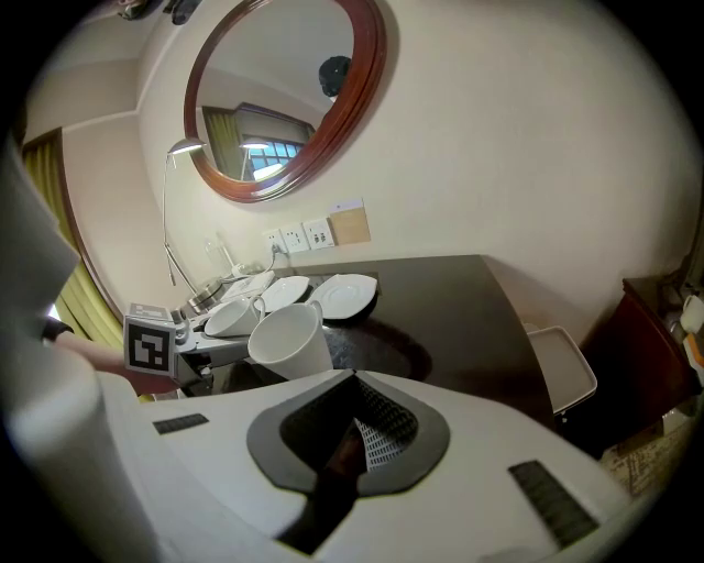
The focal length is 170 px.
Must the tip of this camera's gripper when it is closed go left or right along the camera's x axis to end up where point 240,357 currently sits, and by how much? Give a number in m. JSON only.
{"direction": "left", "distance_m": 0.145}

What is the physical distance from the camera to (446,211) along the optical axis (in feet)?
1.123

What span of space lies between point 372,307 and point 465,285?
185 millimetres

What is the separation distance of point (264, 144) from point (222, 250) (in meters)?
0.534

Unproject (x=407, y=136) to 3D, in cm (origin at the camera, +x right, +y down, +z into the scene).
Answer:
(11.5, -31.8, 27.8)

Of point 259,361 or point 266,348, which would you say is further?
point 266,348

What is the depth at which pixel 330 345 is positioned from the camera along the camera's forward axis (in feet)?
0.819

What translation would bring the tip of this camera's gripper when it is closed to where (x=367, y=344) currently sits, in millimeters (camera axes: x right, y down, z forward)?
(27, 36, 128)

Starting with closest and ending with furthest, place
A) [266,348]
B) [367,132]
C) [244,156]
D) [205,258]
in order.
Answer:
[266,348] < [367,132] < [244,156] < [205,258]

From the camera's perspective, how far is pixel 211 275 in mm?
855

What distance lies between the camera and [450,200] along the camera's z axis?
1.067 feet

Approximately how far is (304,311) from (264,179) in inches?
17.84

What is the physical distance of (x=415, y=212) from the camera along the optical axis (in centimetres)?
36.8

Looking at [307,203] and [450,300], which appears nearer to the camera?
[450,300]

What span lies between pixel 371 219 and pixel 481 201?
10.63 inches

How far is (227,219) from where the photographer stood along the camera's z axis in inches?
22.18

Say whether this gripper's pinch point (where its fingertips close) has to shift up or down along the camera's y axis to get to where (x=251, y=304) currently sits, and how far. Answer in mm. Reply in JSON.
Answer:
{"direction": "up", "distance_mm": 22}

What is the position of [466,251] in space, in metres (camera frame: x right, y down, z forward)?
(0.288, -0.085, 0.372)

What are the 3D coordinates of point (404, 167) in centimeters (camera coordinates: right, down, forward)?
(11.2, -26.2, 31.9)

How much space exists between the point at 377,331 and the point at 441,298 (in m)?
0.129

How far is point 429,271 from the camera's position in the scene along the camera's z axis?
0.355m

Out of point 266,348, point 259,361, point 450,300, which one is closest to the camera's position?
point 259,361

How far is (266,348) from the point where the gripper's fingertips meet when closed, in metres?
0.117

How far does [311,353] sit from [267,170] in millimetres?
508

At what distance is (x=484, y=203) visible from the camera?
0.300 meters

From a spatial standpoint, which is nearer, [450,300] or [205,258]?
[450,300]

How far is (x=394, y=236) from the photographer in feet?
1.374
